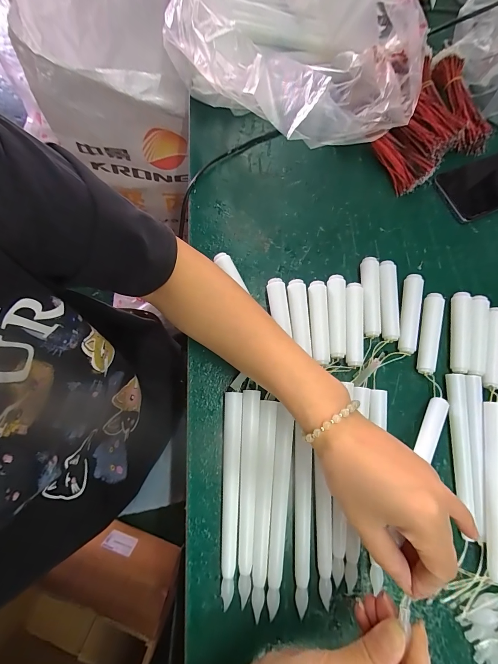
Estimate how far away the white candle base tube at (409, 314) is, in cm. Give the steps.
Edges: (415, 273), (407, 355)
Actual size ≈ 8.8 cm
Size in pixels = √((415 - 407)² + (355 - 273)²) = 82 px
Focal length ≈ 300 px
Depth = focal length · actual size / size in pixels = 300 · 8.8 / 82 = 32.2 cm
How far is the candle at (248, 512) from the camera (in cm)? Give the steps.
Edges: (251, 390), (245, 604)
Actual size ≈ 19.1 cm
Size in pixels = √((251 - 245)² + (604 - 390)²) = 214 px
Depth = focal length · actual size / size in pixels = 300 · 19.1 / 214 = 26.8 cm
